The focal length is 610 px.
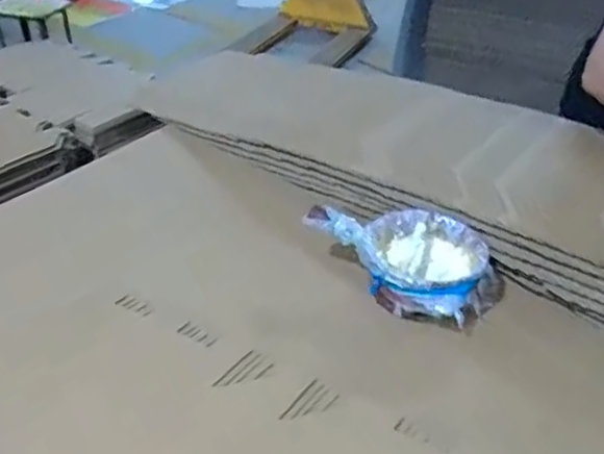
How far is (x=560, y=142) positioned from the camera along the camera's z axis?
114.9 centimetres

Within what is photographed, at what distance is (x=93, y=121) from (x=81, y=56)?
320 mm

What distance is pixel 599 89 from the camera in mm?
1195

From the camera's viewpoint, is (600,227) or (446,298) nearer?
(446,298)

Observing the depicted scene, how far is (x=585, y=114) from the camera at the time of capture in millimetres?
1237

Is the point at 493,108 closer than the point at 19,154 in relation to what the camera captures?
Yes

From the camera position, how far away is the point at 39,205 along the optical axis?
1.212m

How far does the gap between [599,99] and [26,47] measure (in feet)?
7.120

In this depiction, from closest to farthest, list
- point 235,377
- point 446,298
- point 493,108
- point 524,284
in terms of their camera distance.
1. point 235,377
2. point 446,298
3. point 524,284
4. point 493,108

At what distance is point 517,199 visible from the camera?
1117 millimetres

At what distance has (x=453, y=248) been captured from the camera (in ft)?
3.417

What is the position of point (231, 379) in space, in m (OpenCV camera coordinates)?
(-0.094, 0.205, 0.820)

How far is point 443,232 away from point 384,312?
0.583 ft

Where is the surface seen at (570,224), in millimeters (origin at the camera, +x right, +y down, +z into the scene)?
(470, -5, 1071)

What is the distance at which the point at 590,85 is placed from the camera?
3.917ft

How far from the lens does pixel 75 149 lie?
2047 millimetres

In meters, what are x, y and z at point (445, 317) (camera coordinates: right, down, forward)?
(0.222, 0.140, 0.947)

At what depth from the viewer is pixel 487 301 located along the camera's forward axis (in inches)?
40.57

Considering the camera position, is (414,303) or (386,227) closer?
(414,303)

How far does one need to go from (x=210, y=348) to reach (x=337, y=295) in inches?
10.33

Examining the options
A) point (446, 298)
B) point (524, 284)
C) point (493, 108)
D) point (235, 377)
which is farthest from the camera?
point (493, 108)

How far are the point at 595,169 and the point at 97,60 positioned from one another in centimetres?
205.6

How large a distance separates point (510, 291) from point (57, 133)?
1566 mm
